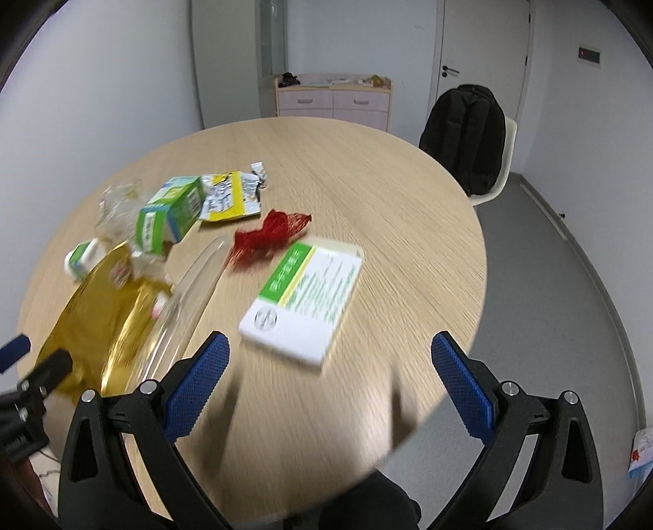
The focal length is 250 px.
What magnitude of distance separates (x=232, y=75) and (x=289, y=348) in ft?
4.774

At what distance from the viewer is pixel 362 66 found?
1559mm

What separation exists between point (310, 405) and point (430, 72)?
2.349m

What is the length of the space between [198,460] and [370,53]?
7.601 ft

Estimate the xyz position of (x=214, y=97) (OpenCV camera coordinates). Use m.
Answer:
(-0.665, -0.957, 1.071)

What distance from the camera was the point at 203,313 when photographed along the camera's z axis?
18.3 centimetres

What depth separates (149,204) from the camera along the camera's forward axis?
0.721 feet

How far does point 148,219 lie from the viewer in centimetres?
20.9

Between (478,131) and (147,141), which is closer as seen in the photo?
(478,131)

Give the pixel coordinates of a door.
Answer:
(482, 61)

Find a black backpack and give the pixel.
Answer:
[469, 139]

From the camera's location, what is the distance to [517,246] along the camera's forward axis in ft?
4.422

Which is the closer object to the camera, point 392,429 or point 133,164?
point 392,429

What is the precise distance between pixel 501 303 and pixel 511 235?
683 mm

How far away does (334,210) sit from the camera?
0.277 m

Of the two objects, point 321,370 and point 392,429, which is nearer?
point 392,429

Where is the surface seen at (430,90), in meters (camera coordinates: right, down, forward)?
(0.836, -1.502, 1.640)

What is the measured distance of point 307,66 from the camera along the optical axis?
1573 millimetres

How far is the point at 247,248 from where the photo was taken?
0.201 meters

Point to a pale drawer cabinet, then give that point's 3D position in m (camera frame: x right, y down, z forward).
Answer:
(333, 98), at (0.005, -1.124, 1.416)
